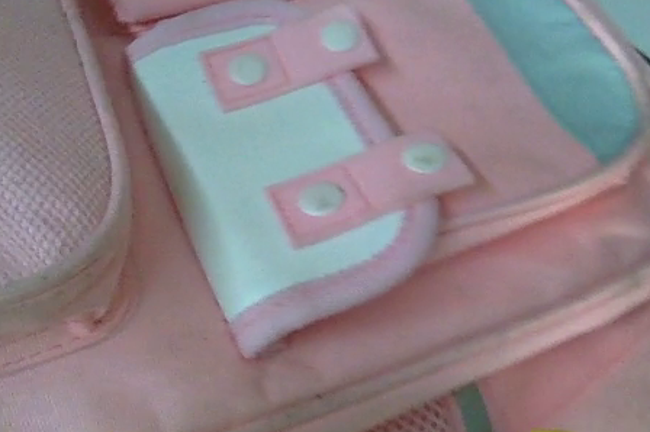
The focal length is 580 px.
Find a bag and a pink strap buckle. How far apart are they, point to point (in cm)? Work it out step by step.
Bag: pixel (504, 247), depth: about 17.9 cm
Pink strap buckle: pixel (324, 45), depth: about 19.3 cm
Offset across the image: about 8.9 cm
Depth offset = 19.3 - 17.9 = 1.4 cm
Total distance = sqrt(offset across the image^2 + depth offset^2) = sqrt(8.9^2 + 1.4^2) = 9.0 cm
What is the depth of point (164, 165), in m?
0.179
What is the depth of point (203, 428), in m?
0.145
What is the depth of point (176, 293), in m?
0.163
